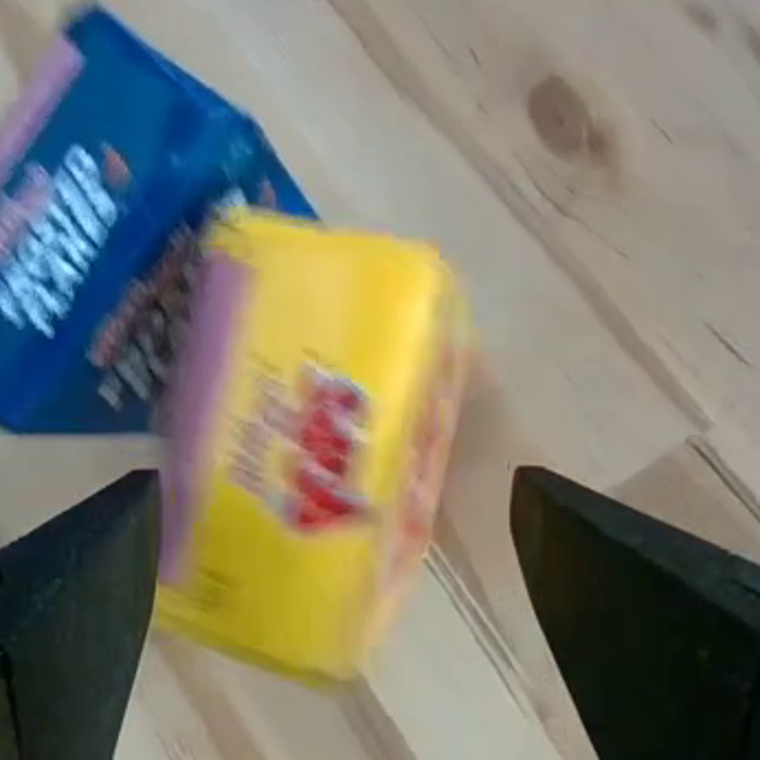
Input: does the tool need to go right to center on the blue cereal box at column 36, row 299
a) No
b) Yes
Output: a
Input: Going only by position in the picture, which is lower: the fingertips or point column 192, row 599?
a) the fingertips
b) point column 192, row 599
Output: b
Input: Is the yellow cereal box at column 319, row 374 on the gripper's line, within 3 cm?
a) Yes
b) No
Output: a
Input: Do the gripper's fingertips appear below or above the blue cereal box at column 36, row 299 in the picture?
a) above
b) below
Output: b
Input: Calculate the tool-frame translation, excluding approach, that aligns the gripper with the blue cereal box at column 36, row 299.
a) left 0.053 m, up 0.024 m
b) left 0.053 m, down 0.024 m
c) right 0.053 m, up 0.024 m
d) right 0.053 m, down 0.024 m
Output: a
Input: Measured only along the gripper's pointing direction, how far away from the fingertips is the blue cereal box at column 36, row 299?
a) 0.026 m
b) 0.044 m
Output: a
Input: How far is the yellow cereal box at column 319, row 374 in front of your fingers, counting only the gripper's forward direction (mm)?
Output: 6 mm.
